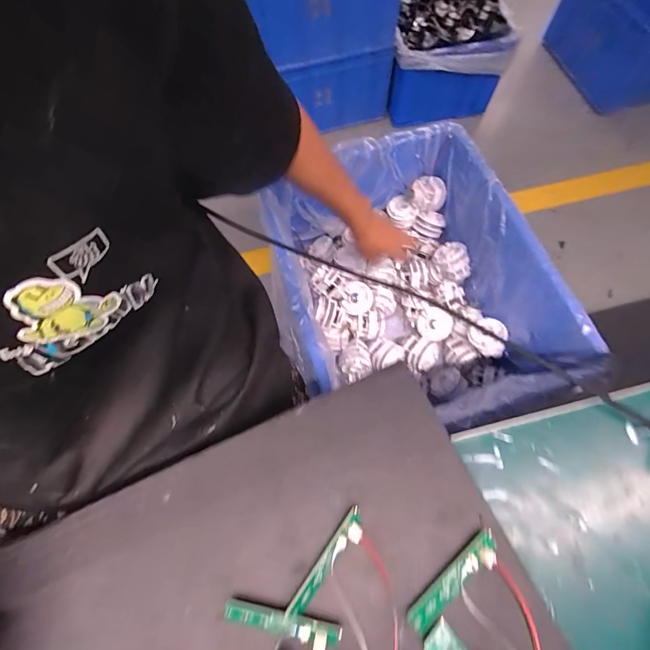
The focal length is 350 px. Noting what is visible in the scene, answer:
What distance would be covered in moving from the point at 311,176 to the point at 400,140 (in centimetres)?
31.5

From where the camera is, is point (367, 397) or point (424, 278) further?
point (424, 278)

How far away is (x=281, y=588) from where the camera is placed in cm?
25.5

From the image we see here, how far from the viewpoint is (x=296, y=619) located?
0.247 metres

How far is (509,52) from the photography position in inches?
41.56

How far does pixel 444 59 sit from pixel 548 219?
2.034ft

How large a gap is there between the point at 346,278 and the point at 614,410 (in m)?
0.520

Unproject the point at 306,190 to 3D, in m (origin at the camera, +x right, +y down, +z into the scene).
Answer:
(-0.026, -0.184, 0.479)

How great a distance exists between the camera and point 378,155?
2.189 feet

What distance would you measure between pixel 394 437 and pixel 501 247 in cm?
49.7

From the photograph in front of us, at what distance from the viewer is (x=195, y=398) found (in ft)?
1.113

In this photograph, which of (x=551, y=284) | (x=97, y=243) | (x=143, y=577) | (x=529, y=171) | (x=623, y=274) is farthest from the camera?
(x=529, y=171)

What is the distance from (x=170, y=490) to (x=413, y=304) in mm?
619

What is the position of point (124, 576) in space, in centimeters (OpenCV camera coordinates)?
(-15.6, 19.6, 27.3)

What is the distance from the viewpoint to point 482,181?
61.8cm

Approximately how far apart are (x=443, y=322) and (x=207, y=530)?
60.6cm

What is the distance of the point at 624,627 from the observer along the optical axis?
259 millimetres

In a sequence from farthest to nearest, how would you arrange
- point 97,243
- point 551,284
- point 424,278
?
point 424,278, point 551,284, point 97,243

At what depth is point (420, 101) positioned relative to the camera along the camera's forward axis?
126.9cm

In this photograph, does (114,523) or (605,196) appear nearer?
(114,523)

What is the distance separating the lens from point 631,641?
256 mm

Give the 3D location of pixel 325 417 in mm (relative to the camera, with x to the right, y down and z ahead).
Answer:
(0, 81, 306)
